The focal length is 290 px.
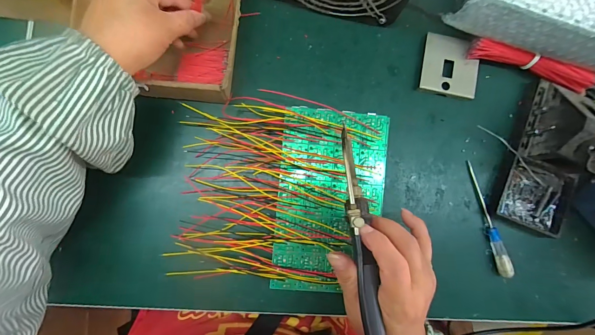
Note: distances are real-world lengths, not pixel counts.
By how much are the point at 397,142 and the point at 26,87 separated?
320 millimetres

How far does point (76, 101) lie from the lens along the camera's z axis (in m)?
0.213

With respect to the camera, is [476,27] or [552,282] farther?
[552,282]

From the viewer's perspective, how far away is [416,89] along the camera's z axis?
1.082 ft

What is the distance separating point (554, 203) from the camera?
1.074ft

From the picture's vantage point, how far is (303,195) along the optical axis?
0.287 metres

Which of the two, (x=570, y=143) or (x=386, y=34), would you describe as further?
(x=386, y=34)

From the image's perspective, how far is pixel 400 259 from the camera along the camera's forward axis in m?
0.210

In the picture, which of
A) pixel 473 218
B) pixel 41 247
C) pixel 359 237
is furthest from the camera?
pixel 473 218

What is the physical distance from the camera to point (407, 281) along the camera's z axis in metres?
0.214

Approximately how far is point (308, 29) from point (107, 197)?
0.922ft

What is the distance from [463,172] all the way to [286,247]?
0.703 ft

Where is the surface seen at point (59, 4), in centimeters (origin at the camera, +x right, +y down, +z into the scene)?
(-22.5, -15.4, 27.9)

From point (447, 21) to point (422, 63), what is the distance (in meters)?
0.047

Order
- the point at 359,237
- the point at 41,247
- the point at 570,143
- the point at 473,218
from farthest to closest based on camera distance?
the point at 473,218 → the point at 570,143 → the point at 41,247 → the point at 359,237

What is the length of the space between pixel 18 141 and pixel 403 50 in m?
0.358

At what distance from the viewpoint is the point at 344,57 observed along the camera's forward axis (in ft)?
1.084

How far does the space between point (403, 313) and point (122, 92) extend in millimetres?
272

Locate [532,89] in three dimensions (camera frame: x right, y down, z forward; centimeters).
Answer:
(26.7, -8.9, 33.6)

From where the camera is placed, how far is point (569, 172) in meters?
0.322

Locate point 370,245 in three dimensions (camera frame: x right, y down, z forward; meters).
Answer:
(0.054, 0.058, 0.218)

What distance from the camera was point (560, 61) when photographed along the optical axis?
0.309m
